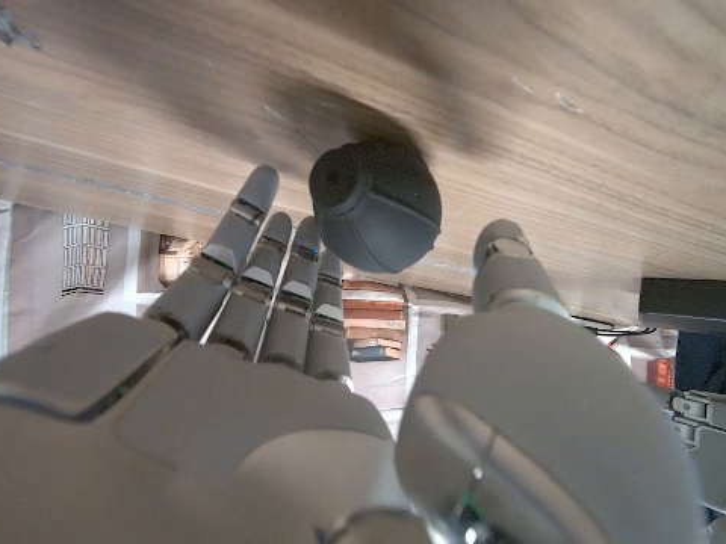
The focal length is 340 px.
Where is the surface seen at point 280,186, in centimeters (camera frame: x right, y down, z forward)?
(-5.7, -5.3, 22.4)

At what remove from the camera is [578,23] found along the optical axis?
8.7 cm

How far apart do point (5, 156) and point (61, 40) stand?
8.65 inches

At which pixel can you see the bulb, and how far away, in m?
[374, 204], 0.113 m

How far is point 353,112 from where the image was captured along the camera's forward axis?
0.13 metres

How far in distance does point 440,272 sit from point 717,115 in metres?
0.36

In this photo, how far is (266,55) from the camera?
0.11 m

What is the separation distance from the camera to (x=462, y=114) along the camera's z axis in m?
0.13

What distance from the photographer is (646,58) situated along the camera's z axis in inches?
3.77

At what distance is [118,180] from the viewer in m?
0.26

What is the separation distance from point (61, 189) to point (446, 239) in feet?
1.29

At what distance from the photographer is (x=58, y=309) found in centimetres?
47.2

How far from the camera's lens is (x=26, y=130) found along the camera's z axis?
0.597ft

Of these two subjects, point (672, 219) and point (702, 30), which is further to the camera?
point (672, 219)

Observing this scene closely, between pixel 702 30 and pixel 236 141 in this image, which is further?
pixel 236 141

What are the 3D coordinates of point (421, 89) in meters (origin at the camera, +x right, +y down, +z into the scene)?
(0.018, -0.055, 0.115)

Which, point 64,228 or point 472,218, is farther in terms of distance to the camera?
point 64,228

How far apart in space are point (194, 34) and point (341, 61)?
0.04 meters
